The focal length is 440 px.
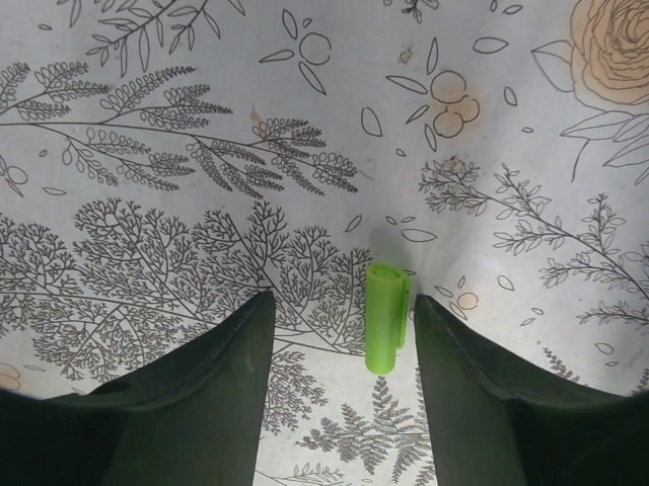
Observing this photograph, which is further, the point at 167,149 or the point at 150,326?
the point at 150,326

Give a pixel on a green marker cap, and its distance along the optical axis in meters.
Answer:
(385, 319), 0.141 meters

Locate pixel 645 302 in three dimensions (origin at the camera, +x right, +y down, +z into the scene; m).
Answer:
(0.114, 0.021, 0.146)

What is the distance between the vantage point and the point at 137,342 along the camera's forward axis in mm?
163

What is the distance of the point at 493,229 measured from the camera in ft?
0.442

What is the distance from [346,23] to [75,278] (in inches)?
4.67

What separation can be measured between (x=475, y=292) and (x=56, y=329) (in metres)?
0.150

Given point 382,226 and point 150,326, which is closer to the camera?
point 382,226

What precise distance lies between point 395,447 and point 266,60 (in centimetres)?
16.1

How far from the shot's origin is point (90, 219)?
13.9 cm

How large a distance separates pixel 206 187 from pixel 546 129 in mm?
100

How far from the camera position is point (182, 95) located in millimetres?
119

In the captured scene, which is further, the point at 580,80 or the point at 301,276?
the point at 301,276

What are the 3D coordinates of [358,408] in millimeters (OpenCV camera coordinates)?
(14, 67, 176)

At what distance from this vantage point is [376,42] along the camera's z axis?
0.362ft

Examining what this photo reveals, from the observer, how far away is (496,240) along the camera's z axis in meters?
0.137

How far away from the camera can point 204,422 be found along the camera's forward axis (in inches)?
3.00

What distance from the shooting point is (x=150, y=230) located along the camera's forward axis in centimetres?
14.0
